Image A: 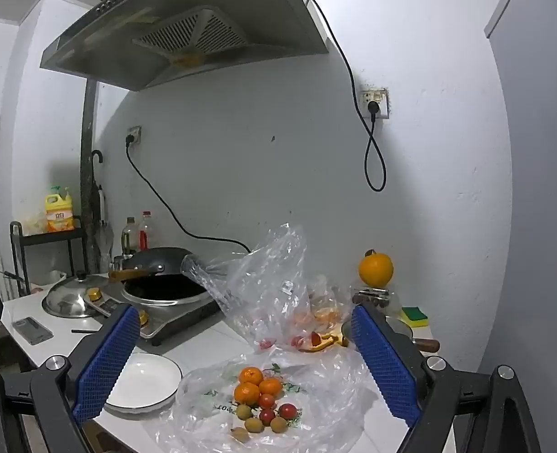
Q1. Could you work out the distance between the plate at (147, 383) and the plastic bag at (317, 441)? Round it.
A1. About 33 cm

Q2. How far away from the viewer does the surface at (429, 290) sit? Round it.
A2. About 76 cm

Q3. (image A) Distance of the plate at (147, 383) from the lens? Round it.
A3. About 43 cm

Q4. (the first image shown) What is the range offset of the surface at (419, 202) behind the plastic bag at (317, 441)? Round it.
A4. About 45 cm

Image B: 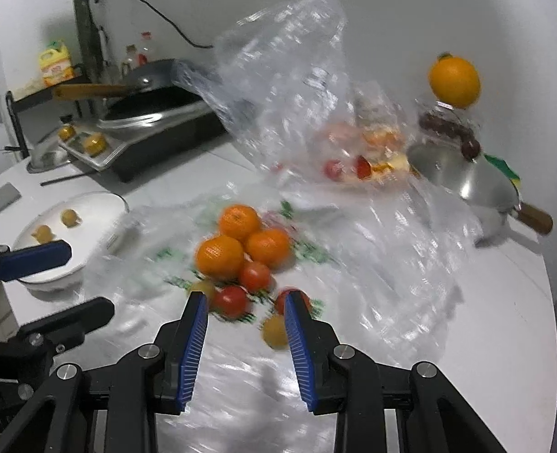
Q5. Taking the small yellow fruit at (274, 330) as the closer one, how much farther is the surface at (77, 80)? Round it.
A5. About 63 cm

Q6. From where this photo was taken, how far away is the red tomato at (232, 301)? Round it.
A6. About 21 cm

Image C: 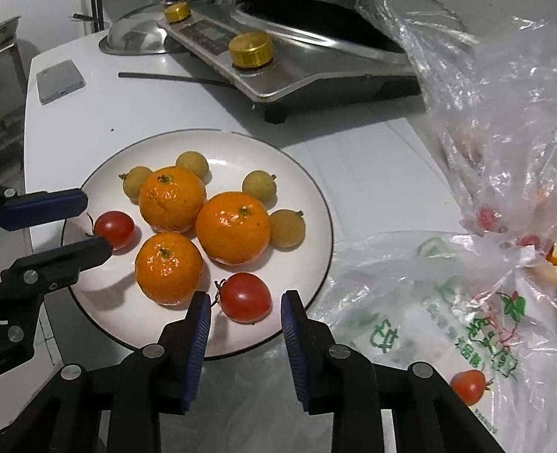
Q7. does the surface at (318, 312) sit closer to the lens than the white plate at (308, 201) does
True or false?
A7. True

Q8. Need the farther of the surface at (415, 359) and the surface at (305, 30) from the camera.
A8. The surface at (305, 30)

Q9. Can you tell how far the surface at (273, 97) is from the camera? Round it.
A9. About 21 cm

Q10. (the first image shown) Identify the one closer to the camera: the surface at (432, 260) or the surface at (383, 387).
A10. The surface at (383, 387)

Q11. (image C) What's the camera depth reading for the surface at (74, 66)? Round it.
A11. About 33 cm

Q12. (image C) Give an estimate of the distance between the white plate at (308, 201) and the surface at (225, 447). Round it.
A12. About 17 cm

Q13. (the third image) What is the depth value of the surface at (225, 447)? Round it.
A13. About 12 cm

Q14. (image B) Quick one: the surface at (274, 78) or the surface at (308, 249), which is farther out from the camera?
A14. The surface at (274, 78)

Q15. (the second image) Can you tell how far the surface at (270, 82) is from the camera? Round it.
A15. About 35 cm

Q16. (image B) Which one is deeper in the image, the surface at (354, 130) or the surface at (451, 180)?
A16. The surface at (354, 130)

